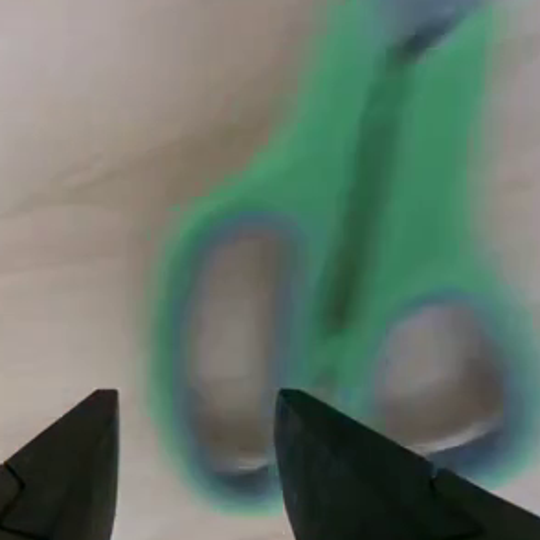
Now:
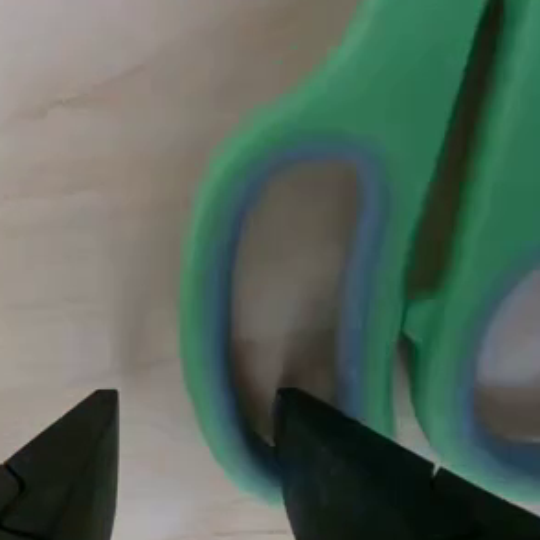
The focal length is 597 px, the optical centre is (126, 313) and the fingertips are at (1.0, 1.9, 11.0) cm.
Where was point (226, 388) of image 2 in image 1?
[184, 422]
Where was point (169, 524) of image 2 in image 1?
out of view
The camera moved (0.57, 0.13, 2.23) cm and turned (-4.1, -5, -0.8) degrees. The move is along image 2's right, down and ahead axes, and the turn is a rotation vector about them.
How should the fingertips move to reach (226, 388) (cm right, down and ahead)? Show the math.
Same point in image 1: (184, 422)
Lens distortion: small
Corrected for the turn = (184, 422) rotated by (4.1, 5, 0.8) degrees = (235, 381)
Disparity in x = 235 - 226 = 9 px, too small to triangulate
Depth: about 10.2 cm
Right of the camera = (x - centre x) * depth / focal length = (226 - 126) * 10.2 / 597 = 1.7 cm
Down from the camera = (y - centre y) * depth / focal length = (388 - 313) * 10.2 / 597 = 1.3 cm
Offset = (right, down, depth) - fingertips = (1.7, 1.3, 10.2) - (1.0, 1.9, 11.0) = (0.7, -0.6, -0.8) cm
Between the fingers? yes
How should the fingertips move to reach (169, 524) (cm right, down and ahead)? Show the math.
Same point in image 1: out of view, so can't triangulate
Depth: about 12.6 cm
Right of the camera = (x - centre x) * depth / focal length = (169 - 126) * 12.6 / 597 = 0.9 cm
Down from the camera = (y - centre y) * depth / focal length = (524 - 313) * 12.6 / 597 = 4.5 cm
Offset = (right, down, depth) - fingertips = (0.9, 4.5, 12.6) - (1.0, 1.9, 11.0) = (-0.1, 2.6, 1.6) cm
Between the fingers? no
